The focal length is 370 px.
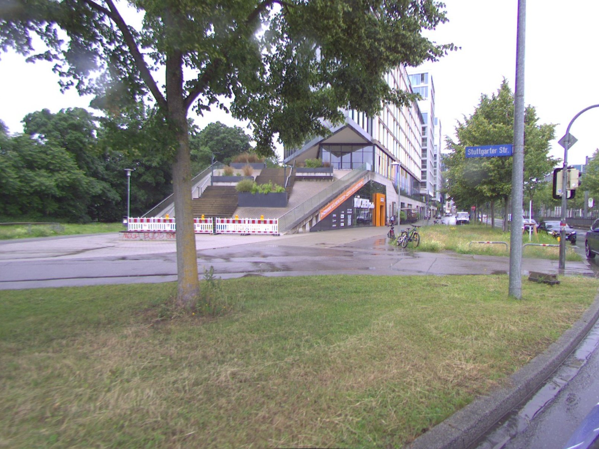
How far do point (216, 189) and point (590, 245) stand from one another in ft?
91.9

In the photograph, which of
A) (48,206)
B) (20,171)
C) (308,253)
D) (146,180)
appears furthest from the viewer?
(146,180)

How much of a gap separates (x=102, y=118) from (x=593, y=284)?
10018mm

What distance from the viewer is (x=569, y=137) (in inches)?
451

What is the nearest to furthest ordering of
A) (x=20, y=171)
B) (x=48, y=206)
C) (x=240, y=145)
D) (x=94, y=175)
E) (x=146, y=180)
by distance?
(x=20, y=171) < (x=48, y=206) < (x=94, y=175) < (x=146, y=180) < (x=240, y=145)

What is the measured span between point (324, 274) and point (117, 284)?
4.64m

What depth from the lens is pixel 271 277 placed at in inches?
348

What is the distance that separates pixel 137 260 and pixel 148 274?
8.06ft

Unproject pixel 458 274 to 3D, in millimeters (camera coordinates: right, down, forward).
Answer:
(4123, 1247, 9496)

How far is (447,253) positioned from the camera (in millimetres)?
15167

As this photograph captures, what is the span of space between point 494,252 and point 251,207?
777 inches

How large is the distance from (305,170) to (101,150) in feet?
115

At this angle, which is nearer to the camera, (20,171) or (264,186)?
(264,186)

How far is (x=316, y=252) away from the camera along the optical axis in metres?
14.3

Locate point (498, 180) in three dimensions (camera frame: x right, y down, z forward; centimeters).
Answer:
(1440, -304, 2645)

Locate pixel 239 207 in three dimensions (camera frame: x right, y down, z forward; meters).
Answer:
(-4.87, -1.37, 30.43)

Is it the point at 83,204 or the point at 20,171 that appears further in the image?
the point at 83,204

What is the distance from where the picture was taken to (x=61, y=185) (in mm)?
36123

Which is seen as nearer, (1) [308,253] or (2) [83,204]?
(1) [308,253]

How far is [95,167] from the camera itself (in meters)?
42.3

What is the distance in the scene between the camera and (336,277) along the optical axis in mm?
8875

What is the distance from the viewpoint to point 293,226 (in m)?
26.4

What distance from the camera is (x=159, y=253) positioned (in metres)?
13.7
